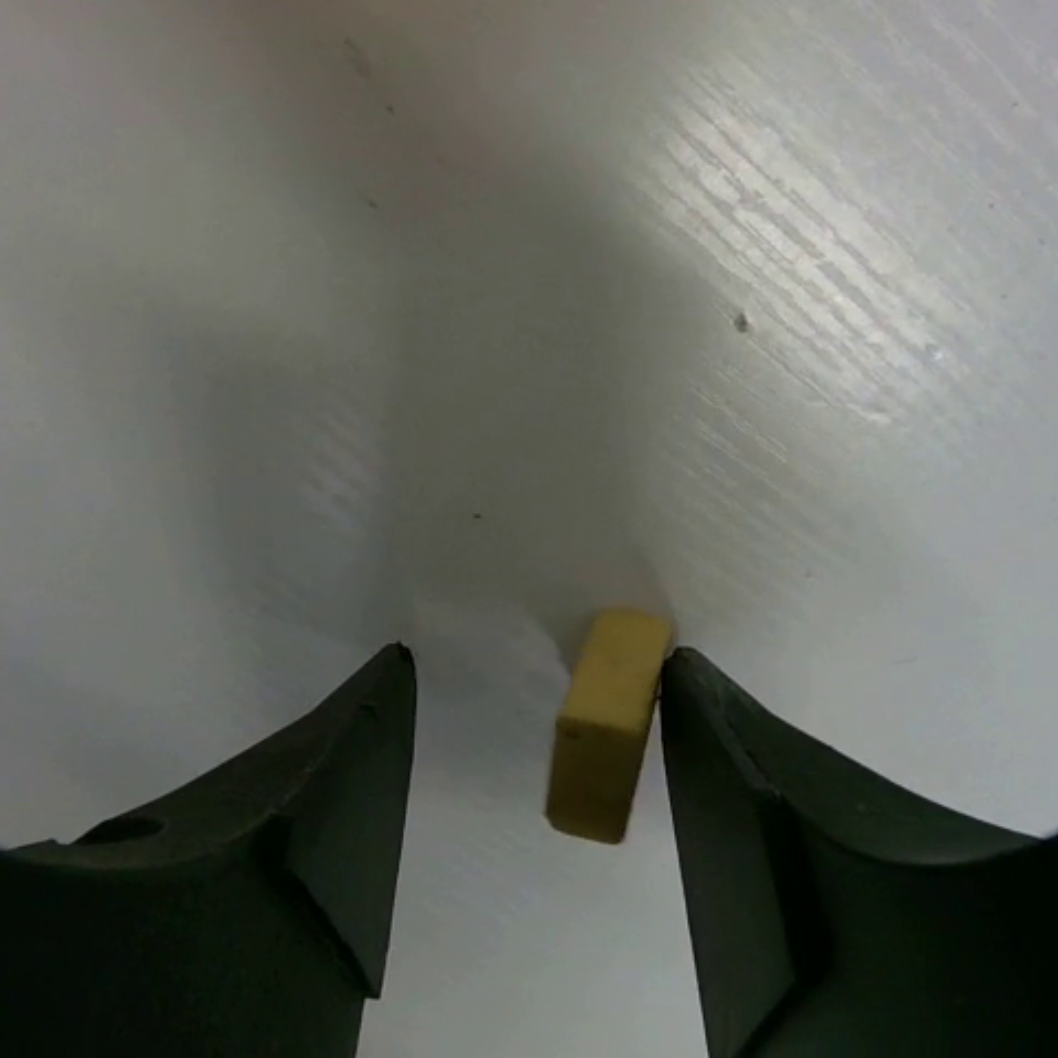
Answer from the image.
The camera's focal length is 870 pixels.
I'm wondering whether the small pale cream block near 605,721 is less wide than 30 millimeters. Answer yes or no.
Yes
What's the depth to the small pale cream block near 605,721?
About 12.3 centimeters
